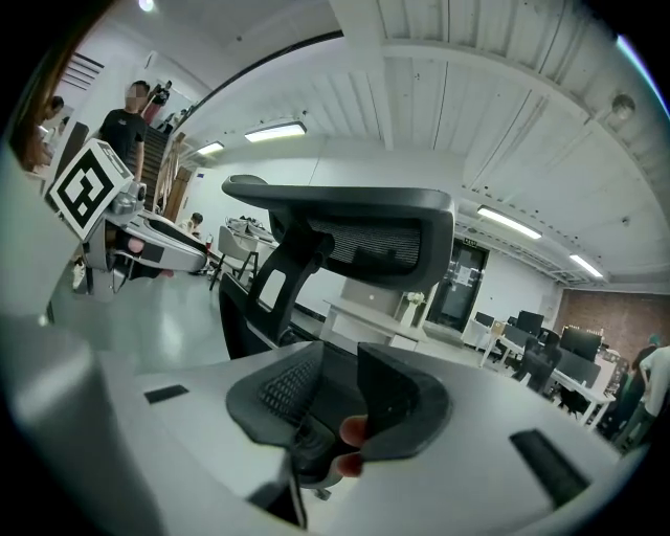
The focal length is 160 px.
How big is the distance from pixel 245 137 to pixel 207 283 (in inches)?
117.54

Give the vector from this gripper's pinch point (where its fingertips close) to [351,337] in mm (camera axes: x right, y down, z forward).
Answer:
(168, 756, 1589)

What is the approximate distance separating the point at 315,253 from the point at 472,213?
3.747 metres

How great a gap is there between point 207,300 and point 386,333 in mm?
1836

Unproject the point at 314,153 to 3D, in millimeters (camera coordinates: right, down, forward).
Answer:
(-351, -1773, 2168)

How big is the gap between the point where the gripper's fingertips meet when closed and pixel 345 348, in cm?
176.9

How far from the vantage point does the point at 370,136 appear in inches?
73.83

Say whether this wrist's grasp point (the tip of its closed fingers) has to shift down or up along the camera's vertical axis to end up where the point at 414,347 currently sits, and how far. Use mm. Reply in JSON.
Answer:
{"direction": "down", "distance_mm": 638}

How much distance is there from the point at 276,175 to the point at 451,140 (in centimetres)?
261.6

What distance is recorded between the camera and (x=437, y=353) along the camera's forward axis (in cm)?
244.9

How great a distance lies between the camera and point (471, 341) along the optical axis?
3.262 meters

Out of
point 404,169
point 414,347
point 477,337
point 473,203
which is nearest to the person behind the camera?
point 414,347

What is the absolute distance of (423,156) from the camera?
165.6 centimetres

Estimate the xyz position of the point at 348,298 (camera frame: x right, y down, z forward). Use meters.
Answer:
(0.128, 0.378, 1.801)

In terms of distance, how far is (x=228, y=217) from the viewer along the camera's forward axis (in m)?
2.686

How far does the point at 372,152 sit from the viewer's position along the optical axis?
1875mm

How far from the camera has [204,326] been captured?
1064 mm

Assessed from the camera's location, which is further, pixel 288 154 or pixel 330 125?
pixel 288 154

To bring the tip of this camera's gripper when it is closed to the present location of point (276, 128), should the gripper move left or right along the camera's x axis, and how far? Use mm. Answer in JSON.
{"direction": "left", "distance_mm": 796}

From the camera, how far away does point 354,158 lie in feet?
6.392

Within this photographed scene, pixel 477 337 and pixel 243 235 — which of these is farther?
pixel 477 337

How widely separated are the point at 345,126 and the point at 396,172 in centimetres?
100.8

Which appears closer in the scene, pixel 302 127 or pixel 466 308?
pixel 302 127

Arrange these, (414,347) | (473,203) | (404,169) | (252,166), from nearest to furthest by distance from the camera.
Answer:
(414,347) < (404,169) < (473,203) < (252,166)

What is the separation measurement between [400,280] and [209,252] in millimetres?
3833

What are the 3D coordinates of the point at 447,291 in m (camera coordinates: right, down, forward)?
(3.041, 0.699, 3.818)

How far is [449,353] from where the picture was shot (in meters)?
2.565
